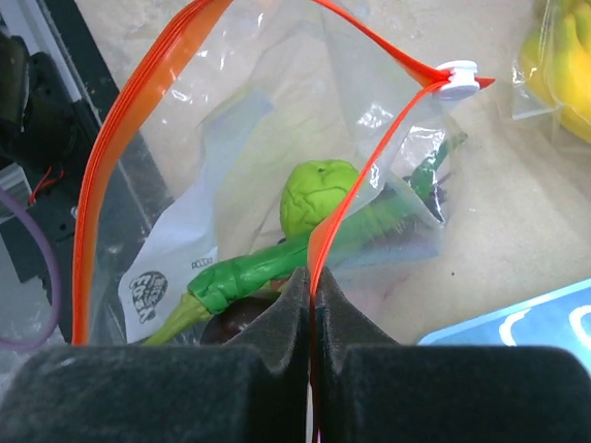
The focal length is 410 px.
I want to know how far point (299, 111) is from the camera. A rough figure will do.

401 millimeters

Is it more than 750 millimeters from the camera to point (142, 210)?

no

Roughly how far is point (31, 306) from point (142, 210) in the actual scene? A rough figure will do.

136 millimeters

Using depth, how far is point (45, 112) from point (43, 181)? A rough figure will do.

71 millimeters

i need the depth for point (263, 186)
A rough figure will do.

384 millimeters

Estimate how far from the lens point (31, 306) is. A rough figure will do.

390 millimeters

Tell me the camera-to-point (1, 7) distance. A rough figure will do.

470 millimeters

